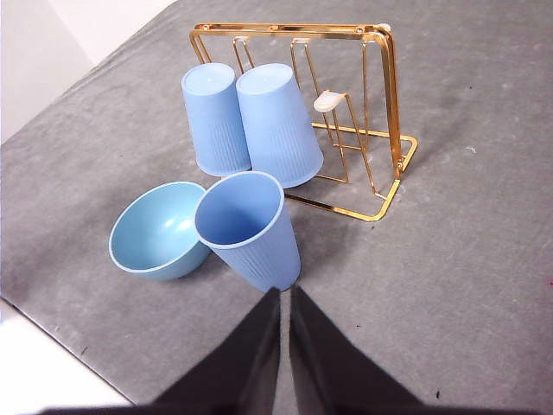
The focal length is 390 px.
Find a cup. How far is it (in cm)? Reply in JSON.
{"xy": [243, 222], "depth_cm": 37.5}
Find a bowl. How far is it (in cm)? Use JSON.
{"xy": [154, 244], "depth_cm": 45.9}
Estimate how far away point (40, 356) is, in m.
0.425
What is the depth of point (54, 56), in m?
1.202
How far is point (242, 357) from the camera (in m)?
0.081
